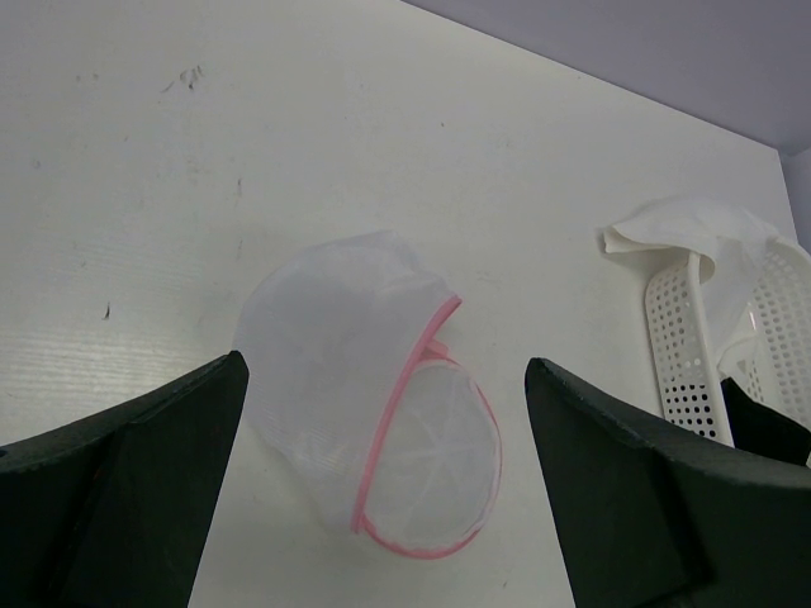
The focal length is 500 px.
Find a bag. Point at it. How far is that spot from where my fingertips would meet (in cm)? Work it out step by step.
Where the fingertips would meet: pixel (383, 366), depth ≈ 14.9 cm
Bag: pixel (369, 381), depth ≈ 42.0 cm
Ahead = object depth - fingertip depth = 42.0 - 14.9 = 27.1 cm
Right of the fingertips ≈ -2.3 cm
Down from the fingertips ≈ 4.5 cm
Distance = sqrt(ahead^2 + right^2 + down^2) = sqrt(27.1^2 + (-2.3)^2 + 4.5^2) = 27.6 cm
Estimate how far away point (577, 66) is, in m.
0.630
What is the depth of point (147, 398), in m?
0.107
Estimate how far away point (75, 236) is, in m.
0.359
